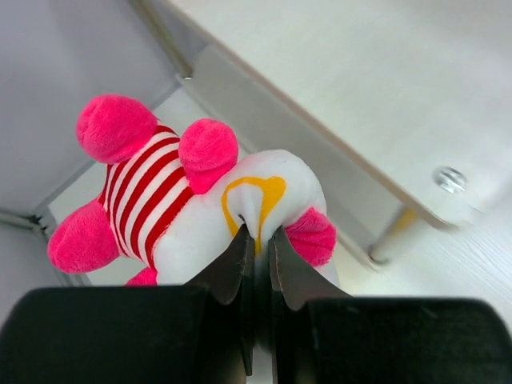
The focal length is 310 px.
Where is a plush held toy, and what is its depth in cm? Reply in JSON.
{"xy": [204, 200], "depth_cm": 15.6}
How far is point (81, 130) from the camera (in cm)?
16.4
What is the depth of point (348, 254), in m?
0.483
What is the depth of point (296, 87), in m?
0.191
